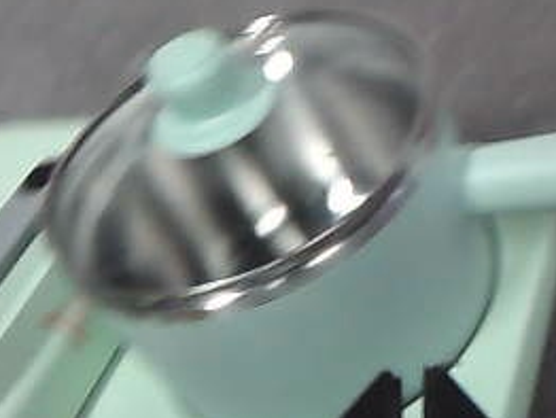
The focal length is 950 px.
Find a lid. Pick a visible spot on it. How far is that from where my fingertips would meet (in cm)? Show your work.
Where the fingertips would meet: at (415, 403), depth ≈ 12.3 cm
Lid: at (259, 149), depth ≈ 34.3 cm
Forward = object depth - fingertip depth = 34.3 - 12.3 = 22.0 cm
Right of the fingertips ≈ -5.4 cm
Down from the fingertips ≈ -3.8 cm
Straight-line distance = sqrt(forward^2 + right^2 + down^2) = sqrt(22.0^2 + (-5.4)^2 + (-3.8)^2) = 23.0 cm
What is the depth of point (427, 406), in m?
0.110
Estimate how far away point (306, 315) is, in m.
0.314
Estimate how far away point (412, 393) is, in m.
0.358
